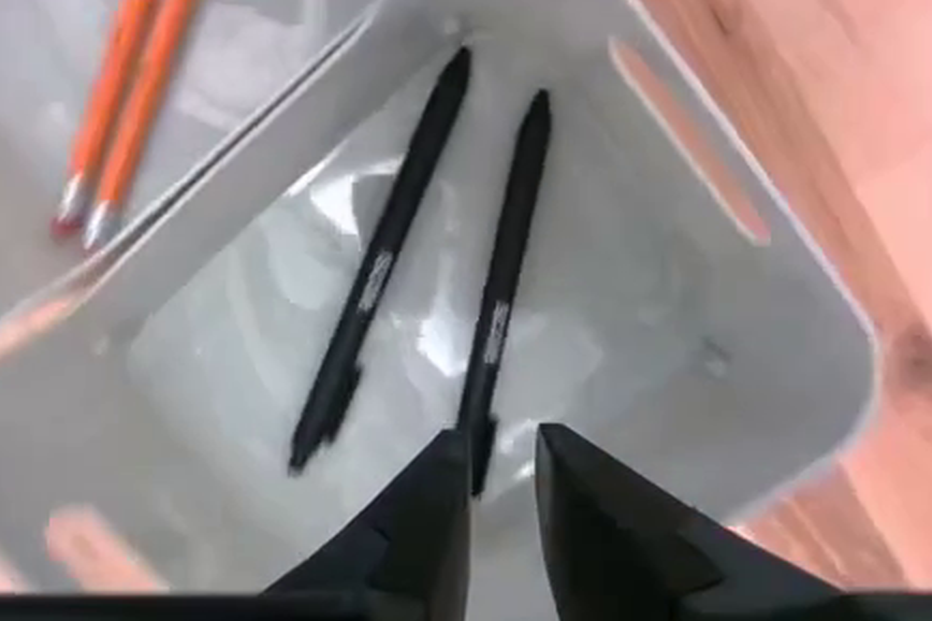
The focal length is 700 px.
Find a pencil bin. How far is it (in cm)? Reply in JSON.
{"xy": [692, 347], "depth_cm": 22.0}
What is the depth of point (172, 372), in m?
0.240
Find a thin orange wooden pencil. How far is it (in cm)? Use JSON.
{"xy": [129, 31], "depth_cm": 20.9}
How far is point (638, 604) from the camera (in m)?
0.065
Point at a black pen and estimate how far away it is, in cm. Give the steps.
Location: (338, 372)
Edge pixels: (301, 469), (466, 51)
Span in the image = sqrt((466 - 301)^2 + (469 - 51)^2) = 449 px
Physical span ≈ 14.4 cm
Depth = focal length * physical span / span in the image = 700 * 14.4 / 449 = 22.4 cm
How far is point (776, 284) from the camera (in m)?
0.163
